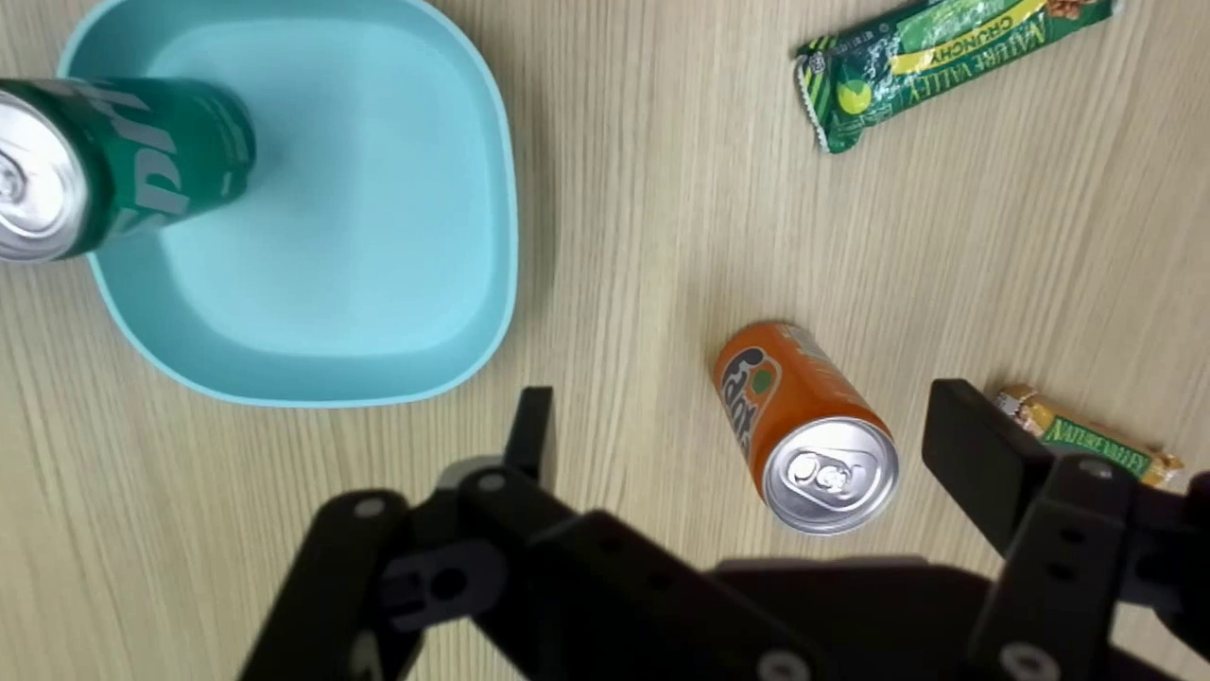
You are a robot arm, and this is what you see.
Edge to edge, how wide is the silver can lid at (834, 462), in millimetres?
About 52 mm across.
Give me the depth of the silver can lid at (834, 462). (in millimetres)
Depth: 265 mm.
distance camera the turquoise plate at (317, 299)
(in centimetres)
Around 34.2 cm.
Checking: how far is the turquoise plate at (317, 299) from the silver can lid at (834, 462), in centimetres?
That's roughly 25.2 cm.
